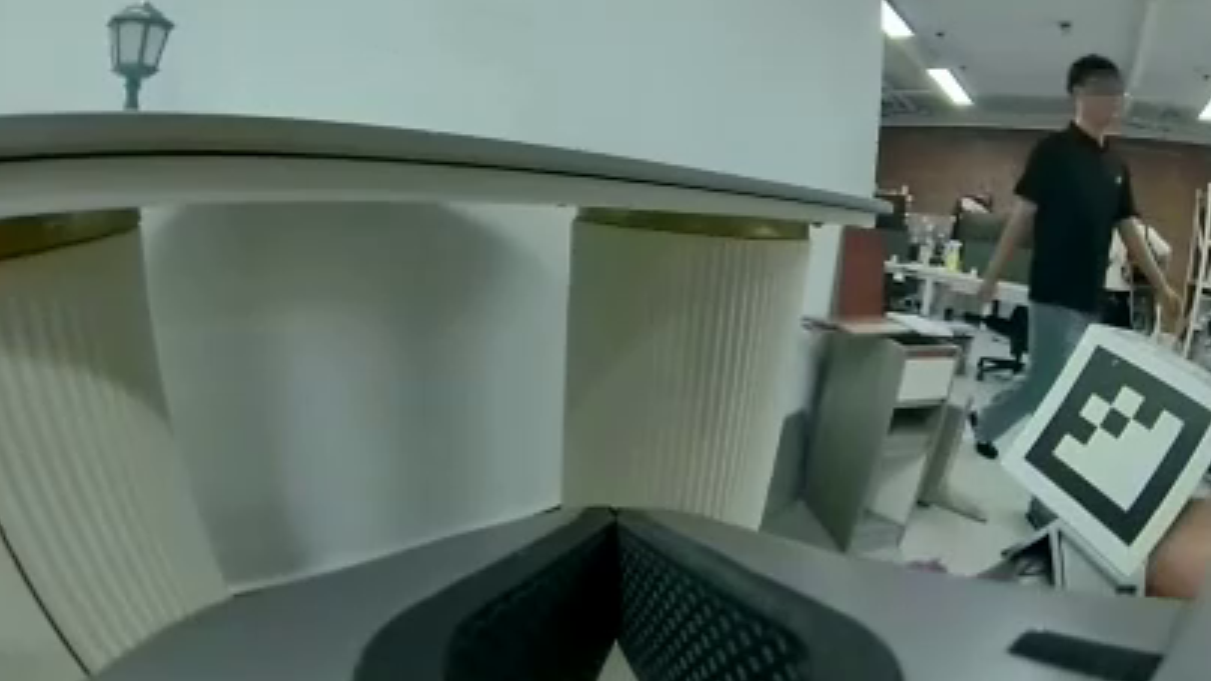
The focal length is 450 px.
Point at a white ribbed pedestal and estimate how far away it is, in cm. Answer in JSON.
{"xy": [678, 319], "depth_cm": 41.6}
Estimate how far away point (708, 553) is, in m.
0.084
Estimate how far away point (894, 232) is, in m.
3.219
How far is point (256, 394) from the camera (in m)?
0.524
